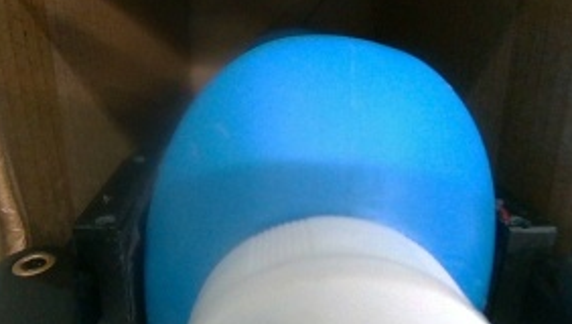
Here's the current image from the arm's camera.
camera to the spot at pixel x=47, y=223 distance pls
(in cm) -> The spot at pixel x=47, y=223 sits about 7.0 cm away.
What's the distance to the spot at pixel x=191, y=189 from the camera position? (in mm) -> 71 mm, roughly.
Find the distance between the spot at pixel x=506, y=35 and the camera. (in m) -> Its depth is about 0.097 m.
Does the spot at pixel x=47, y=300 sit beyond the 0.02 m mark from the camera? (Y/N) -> Y
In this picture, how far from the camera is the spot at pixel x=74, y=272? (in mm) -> The depth is 64 mm.
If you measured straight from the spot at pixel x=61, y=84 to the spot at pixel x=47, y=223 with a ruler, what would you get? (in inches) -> About 1.4 in apart.
